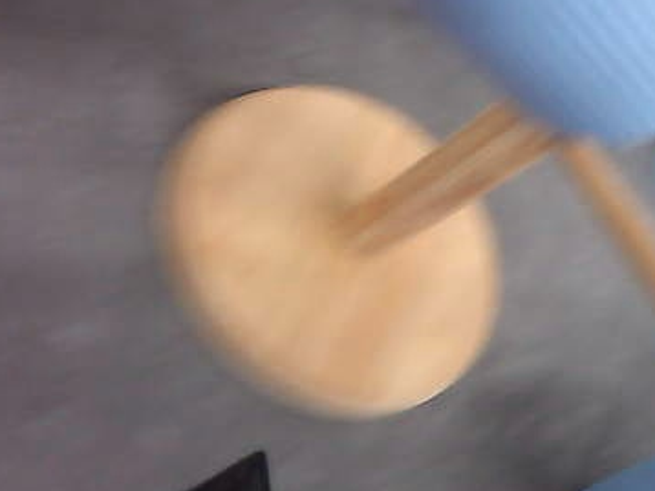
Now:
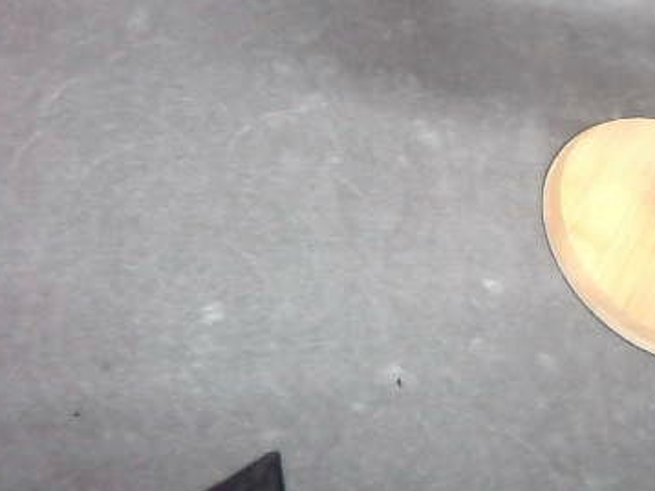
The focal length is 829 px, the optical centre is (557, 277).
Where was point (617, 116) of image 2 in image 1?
[274, 81]
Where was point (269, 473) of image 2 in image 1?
on the gripper
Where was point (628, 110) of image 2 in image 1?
[291, 72]
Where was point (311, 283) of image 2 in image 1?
out of view
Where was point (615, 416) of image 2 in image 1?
out of view
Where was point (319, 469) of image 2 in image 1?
out of view
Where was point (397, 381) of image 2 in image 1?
out of view
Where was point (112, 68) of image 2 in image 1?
out of view
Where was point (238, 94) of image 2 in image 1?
out of view
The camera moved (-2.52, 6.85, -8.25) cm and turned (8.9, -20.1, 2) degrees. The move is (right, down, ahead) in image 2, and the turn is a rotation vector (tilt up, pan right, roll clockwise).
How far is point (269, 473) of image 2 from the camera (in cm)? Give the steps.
In image 1: it moves with the camera, so can't triangulate
Depth by eye ≈ 11.9 cm
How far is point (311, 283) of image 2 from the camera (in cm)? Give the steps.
In image 1: out of view, so can't triangulate
Depth by eye ≈ 36.2 cm
